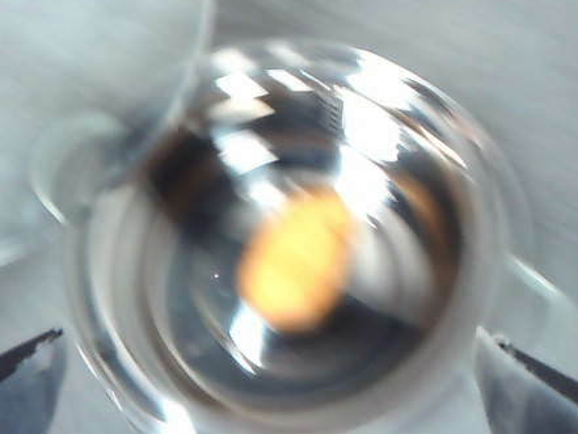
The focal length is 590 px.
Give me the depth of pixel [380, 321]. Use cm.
About 38.0 centimetres from the camera.
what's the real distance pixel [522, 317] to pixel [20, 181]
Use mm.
approx 400 millimetres
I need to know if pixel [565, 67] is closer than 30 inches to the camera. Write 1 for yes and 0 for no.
1
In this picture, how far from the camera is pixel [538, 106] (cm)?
The depth is 47.2 centimetres.
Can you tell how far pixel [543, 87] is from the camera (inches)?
Estimated at 18.7 inches.
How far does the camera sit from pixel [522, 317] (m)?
Pixel [522, 317] sits about 0.423 metres away.
